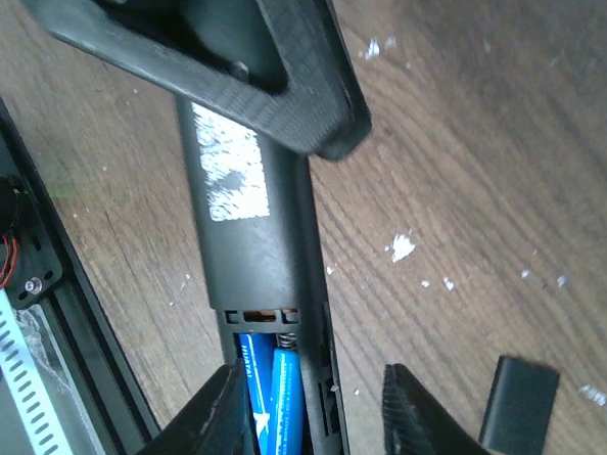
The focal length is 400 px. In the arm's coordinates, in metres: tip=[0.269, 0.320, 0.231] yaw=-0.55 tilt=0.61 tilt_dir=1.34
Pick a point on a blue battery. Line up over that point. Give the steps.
Blue battery: at (287, 408)
Where the gripper would land: (349, 370)
Offset right in the picture ≈ -0.017 m
Offset up in the picture ≈ -0.010 m
Picture right, in the arm's axes = (cos(yaw), sin(yaw)) = (cos(-0.55), sin(-0.55)) = (0.853, -0.523)
Picture up, in the arm's axes = (-sin(yaw), cos(yaw)) = (0.523, 0.853)
Move = offset right × picture right + offset up × picture up = -0.017 × (0.853, -0.523) + (-0.010) × (0.523, 0.853) = (-0.020, 0.000) m
Goal = tip + move = (0.269, 0.320) + (-0.020, 0.000) = (0.249, 0.320) m
Length of the move = √((-0.020)² + 0.000²) = 0.02000 m
Lined up before moving (within 0.02 m)? 0.02000 ≥ 0.02, so no
